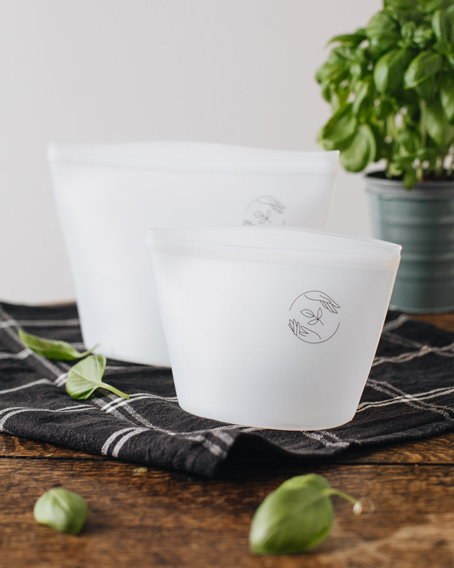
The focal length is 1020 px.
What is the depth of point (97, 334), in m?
0.89
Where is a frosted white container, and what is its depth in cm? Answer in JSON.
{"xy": [166, 199], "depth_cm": 82.1}
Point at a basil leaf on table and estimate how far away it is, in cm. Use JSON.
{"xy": [294, 516], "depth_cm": 56.2}
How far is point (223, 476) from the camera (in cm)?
65.3
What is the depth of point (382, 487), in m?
0.64
